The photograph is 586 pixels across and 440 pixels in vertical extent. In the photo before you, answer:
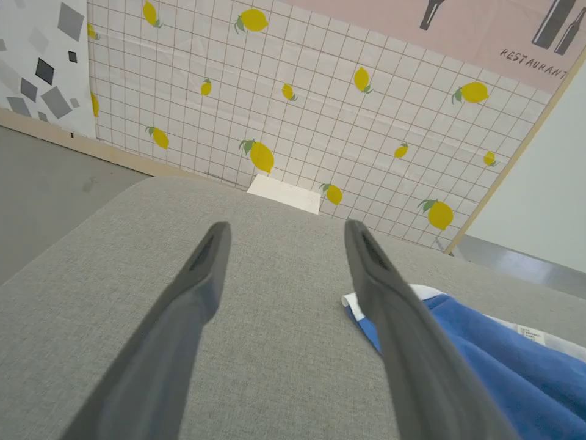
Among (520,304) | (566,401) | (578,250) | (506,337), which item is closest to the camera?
(566,401)

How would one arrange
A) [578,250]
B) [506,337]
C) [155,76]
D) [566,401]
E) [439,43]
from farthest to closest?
[578,250] > [155,76] > [439,43] > [506,337] > [566,401]

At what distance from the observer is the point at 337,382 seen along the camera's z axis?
248mm

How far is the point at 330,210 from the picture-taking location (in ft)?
3.288

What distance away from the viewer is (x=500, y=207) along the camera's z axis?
3.667ft

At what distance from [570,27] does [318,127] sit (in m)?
0.624

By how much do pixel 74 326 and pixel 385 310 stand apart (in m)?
0.250

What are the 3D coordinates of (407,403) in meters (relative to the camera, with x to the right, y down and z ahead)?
(0.026, 0.042, 0.072)

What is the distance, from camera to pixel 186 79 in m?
0.843

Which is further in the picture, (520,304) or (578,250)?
(578,250)

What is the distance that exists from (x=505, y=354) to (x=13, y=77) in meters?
1.406

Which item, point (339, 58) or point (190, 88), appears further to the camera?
point (190, 88)

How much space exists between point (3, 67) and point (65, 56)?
0.858 ft

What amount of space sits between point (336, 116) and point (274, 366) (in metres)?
0.745

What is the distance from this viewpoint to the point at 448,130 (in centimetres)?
83.2

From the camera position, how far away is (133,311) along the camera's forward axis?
250 mm

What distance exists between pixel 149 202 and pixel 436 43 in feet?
2.480

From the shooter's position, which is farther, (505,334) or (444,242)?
(444,242)

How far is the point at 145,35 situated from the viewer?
78.9 cm

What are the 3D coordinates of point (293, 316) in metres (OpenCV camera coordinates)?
(0.000, 0.090, 0.287)

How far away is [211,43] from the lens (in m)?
0.784

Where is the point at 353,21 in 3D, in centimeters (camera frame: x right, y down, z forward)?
(14.6, -48.5, 72.4)

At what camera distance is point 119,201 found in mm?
376
